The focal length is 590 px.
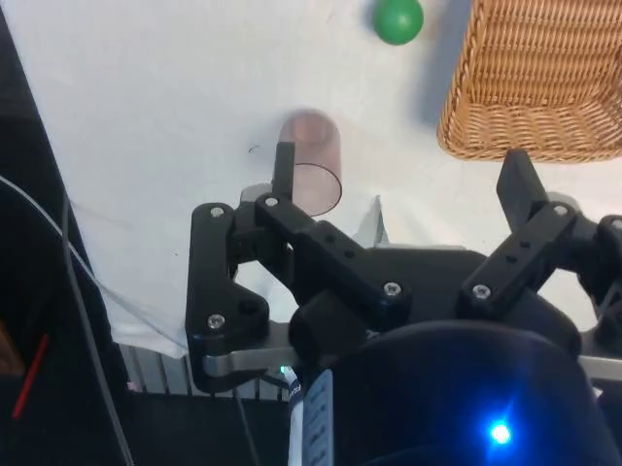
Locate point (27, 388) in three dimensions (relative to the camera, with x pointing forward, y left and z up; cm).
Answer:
(140.8, 67.3, -34.4)

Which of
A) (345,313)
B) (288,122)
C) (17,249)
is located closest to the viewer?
(345,313)

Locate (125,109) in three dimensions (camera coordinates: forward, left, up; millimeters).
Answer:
(624, 196, 141)

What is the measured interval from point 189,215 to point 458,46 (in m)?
0.37

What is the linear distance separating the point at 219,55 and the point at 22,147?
1045 mm

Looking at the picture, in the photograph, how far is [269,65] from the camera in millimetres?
577

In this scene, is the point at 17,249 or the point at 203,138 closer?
the point at 203,138

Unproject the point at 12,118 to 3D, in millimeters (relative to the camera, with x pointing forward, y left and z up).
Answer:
(1371, 692, 287)

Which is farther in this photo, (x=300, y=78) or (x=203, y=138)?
(x=203, y=138)

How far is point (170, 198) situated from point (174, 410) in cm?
51.3

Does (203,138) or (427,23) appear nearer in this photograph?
(427,23)

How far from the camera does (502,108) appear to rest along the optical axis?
0.58 meters

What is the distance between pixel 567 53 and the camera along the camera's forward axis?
1.767 ft

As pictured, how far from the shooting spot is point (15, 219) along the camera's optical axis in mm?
1603

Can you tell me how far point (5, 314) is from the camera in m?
1.56

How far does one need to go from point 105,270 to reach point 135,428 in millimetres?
375

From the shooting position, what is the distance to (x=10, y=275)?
1611 mm

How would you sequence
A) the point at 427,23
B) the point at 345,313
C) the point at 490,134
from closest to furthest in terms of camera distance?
the point at 345,313
the point at 427,23
the point at 490,134

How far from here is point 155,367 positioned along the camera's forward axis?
3.342 ft

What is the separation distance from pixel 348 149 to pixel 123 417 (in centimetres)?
69.9

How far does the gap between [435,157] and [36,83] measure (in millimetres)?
423

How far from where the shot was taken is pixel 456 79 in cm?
50.6

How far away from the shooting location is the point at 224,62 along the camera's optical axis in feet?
1.89
